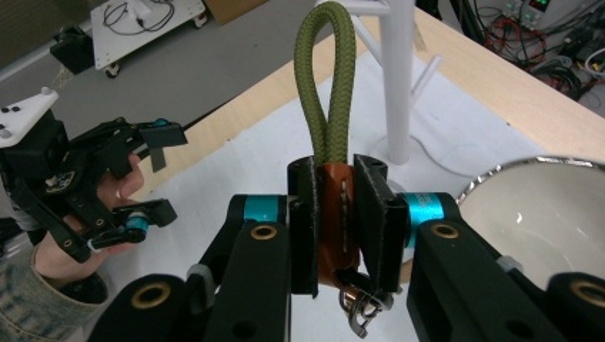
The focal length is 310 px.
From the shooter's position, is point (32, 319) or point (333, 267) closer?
point (333, 267)

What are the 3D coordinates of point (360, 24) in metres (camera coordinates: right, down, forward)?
(0.043, -0.108, 0.228)

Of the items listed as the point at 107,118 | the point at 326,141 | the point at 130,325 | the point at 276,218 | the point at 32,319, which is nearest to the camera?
the point at 130,325

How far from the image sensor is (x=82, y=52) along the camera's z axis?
66.12 inches

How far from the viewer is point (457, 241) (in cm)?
6.5

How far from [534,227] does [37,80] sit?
8.122 ft

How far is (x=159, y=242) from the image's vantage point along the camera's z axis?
370 millimetres

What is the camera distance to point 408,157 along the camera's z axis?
0.316m

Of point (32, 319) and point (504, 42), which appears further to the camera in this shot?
point (504, 42)

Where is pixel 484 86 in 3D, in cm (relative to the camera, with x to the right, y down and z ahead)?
(21.6, -10.0, 36.5)

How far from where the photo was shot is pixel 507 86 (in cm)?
36.0

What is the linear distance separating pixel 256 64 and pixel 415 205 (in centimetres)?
142.7

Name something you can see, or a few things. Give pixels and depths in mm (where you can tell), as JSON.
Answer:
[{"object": "white stand post", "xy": [395, 79], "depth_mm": 219}, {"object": "broken-egg bowl", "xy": [548, 207], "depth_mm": 223}, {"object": "olive rope keychain", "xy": [327, 100]}]

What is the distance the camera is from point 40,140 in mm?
229

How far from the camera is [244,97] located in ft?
1.542

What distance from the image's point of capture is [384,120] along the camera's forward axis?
36.4 centimetres

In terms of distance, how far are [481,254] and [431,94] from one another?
0.341 metres

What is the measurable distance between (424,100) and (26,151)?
0.374 meters
